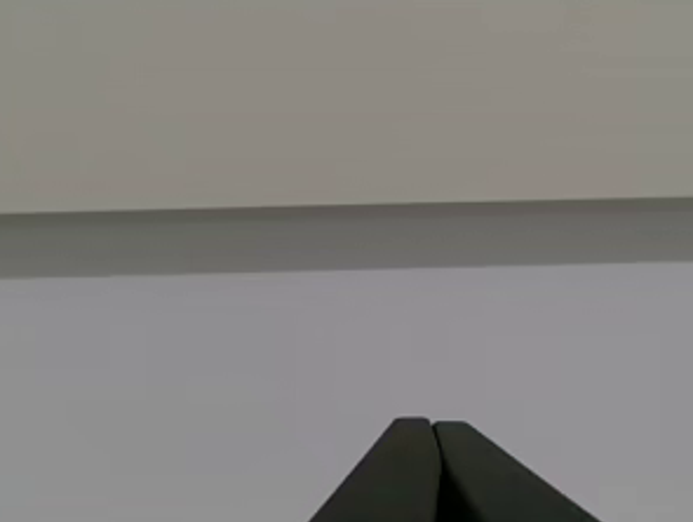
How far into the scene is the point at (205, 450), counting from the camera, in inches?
About 20.0 in.
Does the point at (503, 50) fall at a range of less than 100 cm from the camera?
Yes.
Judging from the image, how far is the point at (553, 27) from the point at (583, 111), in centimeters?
About 4.0 cm.
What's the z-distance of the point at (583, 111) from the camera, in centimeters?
About 40.0 cm.
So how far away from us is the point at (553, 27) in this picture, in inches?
About 15.2 in.
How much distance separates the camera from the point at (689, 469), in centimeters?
About 52.1 cm.
